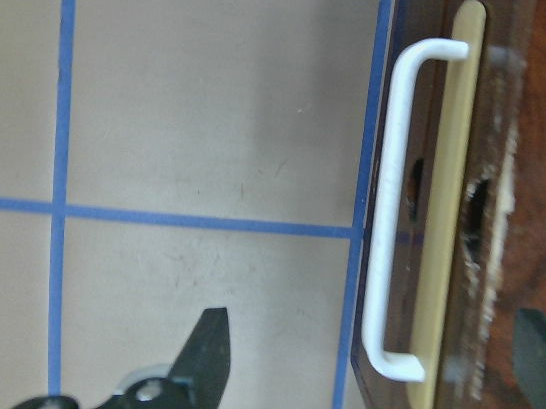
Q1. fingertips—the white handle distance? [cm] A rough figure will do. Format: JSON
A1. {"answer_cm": 11}

